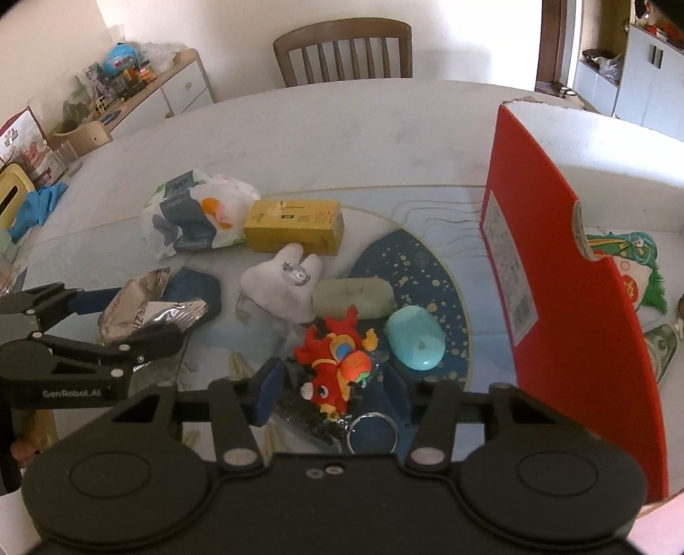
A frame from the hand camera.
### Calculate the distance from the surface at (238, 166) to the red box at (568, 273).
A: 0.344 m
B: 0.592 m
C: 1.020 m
A

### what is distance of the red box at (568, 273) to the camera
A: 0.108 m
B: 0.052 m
A

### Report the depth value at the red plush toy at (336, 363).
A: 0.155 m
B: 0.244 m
A

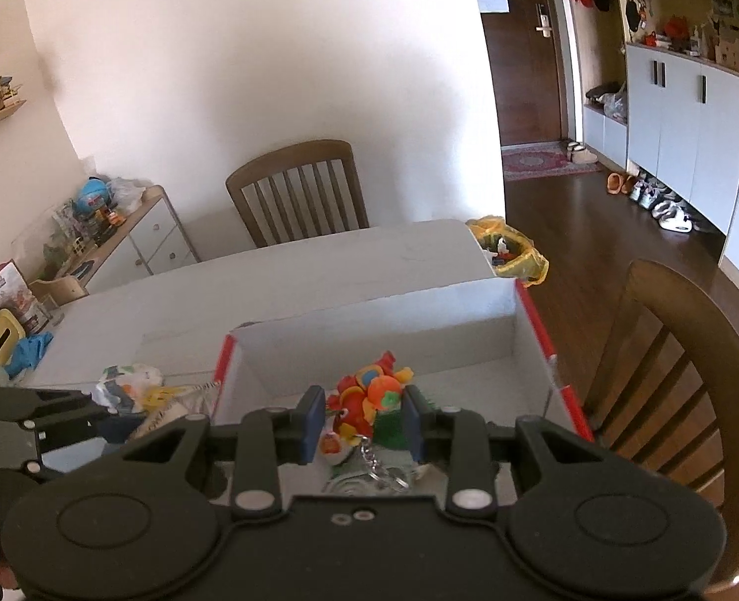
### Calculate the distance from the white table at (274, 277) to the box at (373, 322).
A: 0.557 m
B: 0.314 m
B

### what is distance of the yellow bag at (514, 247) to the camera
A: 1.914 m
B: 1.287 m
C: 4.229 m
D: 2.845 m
B

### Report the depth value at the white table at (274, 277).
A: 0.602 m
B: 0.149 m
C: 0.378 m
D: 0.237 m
A

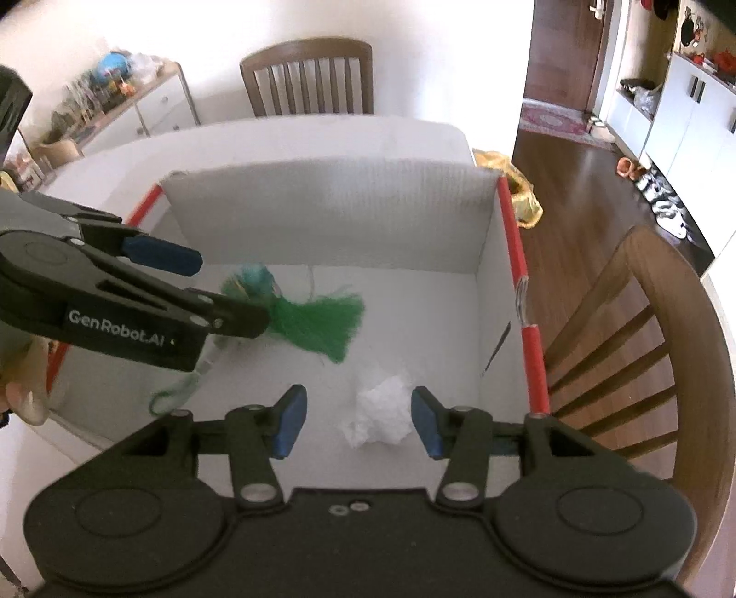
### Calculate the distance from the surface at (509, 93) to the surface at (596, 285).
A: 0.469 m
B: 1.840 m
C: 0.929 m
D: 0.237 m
C

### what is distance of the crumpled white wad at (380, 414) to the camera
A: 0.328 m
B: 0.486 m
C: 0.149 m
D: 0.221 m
D

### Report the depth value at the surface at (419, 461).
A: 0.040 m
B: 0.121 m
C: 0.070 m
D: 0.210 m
D

